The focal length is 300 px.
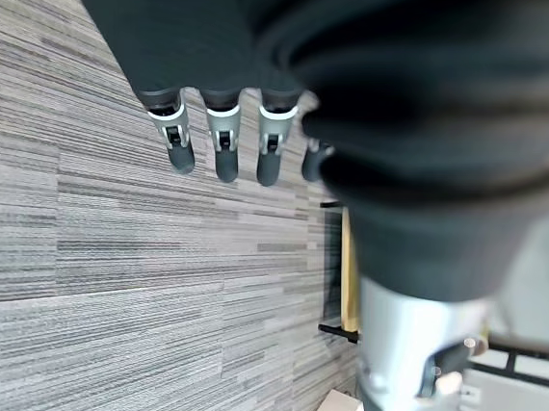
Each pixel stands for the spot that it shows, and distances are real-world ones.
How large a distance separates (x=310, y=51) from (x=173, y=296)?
77.6cm

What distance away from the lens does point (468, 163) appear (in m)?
0.045

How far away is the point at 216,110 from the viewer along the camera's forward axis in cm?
13.5

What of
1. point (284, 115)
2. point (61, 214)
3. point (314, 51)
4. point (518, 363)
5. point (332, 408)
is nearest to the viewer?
point (314, 51)

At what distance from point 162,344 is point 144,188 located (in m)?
0.380

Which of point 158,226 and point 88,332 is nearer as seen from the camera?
point 88,332

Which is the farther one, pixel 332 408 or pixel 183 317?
pixel 332 408

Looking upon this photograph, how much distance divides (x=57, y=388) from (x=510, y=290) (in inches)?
53.53

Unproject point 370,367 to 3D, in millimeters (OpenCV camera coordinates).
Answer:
(29, 50, 90)

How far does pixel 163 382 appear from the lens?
2.319 feet

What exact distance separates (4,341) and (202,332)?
42.6 centimetres

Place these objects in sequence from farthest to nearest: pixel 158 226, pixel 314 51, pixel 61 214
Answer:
pixel 158 226
pixel 61 214
pixel 314 51

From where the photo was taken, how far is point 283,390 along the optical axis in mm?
1036

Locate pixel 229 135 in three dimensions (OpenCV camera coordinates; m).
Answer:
(-0.022, -0.035, 0.153)

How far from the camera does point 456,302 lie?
0.061 meters

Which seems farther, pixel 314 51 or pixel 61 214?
pixel 61 214

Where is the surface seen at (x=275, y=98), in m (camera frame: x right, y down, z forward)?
(0.000, -0.036, 0.106)

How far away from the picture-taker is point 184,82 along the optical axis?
87 millimetres

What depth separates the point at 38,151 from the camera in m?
0.545

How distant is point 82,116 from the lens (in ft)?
1.984

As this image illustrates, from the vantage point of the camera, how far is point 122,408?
24.81 inches

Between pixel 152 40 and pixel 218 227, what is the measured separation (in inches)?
31.52

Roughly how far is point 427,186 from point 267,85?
5.5 centimetres
